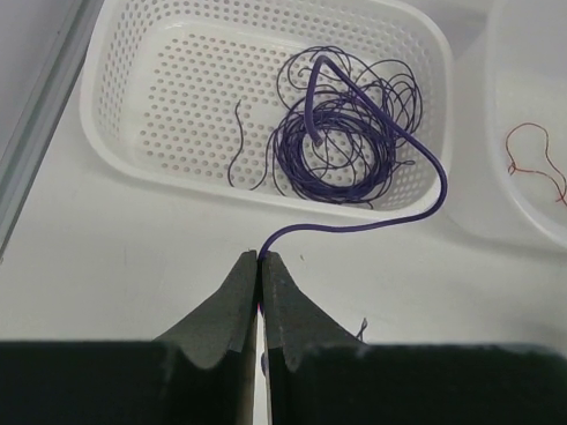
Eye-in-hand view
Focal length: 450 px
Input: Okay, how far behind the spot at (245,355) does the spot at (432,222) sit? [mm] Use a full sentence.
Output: The depth offset of the spot at (432,222) relative to the spot at (245,355) is 463 mm.
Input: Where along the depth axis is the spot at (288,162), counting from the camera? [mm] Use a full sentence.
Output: The picture puts the spot at (288,162) at a depth of 503 mm.
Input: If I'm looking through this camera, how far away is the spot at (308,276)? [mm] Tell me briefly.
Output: The depth of the spot at (308,276) is 492 mm.
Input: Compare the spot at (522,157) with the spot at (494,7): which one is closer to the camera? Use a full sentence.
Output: Of the spot at (494,7) and the spot at (522,157), the one nearer the lens is the spot at (494,7).
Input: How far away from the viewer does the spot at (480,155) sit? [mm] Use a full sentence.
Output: In this image, the depth of the spot at (480,155) is roughly 409 mm.
